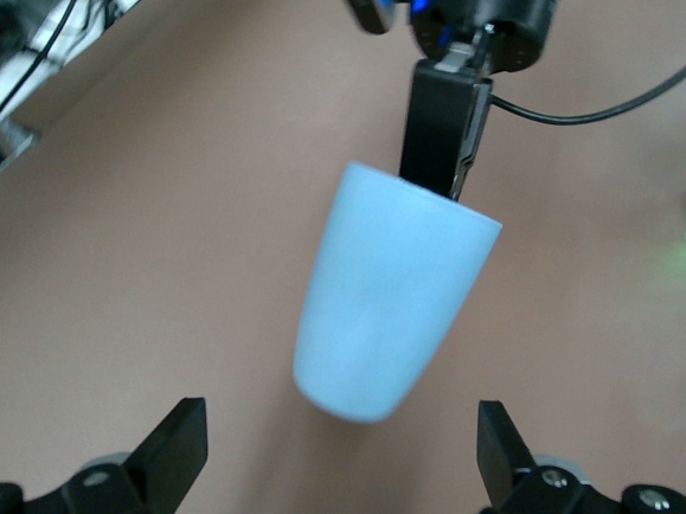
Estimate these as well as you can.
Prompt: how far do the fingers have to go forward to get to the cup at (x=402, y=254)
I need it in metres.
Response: Around 0.05 m to go.

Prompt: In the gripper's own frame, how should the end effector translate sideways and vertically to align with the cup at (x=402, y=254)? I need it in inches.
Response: Move 1 in to the right and 2 in up.

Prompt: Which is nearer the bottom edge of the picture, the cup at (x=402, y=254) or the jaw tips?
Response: The jaw tips are nearer the bottom of the picture than the cup at (x=402, y=254).

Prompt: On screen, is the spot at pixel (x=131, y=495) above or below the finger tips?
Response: In the camera image, the spot at pixel (x=131, y=495) is below the finger tips.

